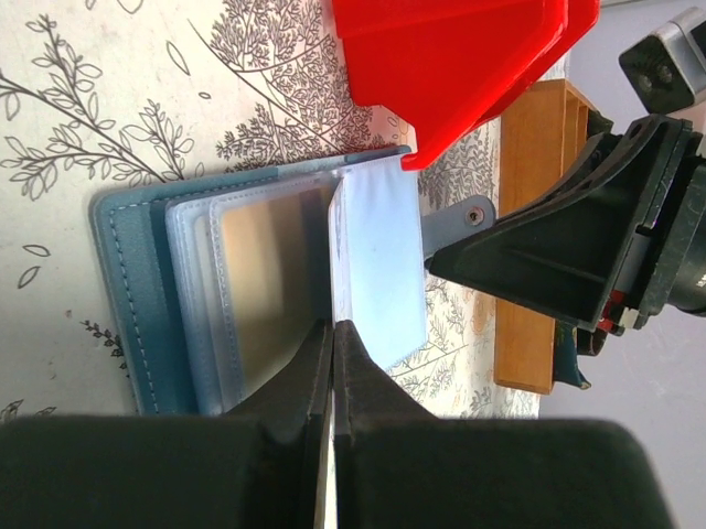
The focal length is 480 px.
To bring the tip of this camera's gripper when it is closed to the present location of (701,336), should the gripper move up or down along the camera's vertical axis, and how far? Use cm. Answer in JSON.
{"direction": "down", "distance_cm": 7.9}

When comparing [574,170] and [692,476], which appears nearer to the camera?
[574,170]

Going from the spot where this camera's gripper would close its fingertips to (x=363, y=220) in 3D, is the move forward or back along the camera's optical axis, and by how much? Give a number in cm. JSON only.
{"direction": "forward", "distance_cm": 3.9}

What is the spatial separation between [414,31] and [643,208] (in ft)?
0.433

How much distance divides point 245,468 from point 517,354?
422mm

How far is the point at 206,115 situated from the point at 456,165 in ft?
0.685

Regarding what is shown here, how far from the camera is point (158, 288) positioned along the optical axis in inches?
4.42

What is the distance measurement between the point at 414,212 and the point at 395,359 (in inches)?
2.70

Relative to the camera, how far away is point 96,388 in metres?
0.105

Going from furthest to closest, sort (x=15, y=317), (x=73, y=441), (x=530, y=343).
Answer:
(x=530, y=343)
(x=15, y=317)
(x=73, y=441)

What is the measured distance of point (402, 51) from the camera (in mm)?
166

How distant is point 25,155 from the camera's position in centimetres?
8.9

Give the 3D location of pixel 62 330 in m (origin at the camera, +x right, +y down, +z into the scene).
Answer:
(-0.061, 0.014, 0.097)

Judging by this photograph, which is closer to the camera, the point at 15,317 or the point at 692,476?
the point at 15,317

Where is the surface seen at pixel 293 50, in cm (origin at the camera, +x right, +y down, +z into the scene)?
(-2.0, -7.1, 15.7)

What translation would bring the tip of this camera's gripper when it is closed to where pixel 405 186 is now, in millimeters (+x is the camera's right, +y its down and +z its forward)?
(28, -54, 59)

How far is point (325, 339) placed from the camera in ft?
0.403

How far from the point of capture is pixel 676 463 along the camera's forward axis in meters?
0.662

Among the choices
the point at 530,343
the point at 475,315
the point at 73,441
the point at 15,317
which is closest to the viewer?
the point at 73,441

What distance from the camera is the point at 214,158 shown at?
0.131m

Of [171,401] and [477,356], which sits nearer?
[171,401]

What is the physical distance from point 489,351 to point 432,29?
1.027 ft

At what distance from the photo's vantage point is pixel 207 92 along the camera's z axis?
0.127 meters

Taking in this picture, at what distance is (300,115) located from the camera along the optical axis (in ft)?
0.534

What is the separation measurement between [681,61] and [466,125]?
14.4cm

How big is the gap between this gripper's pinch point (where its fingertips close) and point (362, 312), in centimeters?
4.8

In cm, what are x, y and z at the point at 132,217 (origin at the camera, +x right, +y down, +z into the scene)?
(-5.0, -1.1, 10.6)
